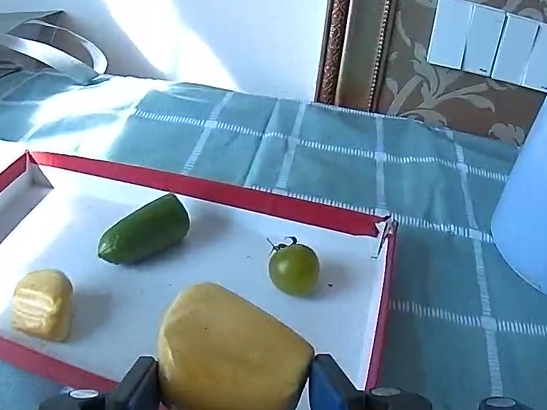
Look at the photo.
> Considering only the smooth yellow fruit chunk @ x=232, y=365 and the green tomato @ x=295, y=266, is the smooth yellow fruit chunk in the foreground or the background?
the foreground
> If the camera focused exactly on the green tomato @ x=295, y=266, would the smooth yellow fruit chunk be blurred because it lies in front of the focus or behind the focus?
in front of the focus
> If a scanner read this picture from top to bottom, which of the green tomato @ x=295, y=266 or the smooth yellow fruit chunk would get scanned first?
the green tomato
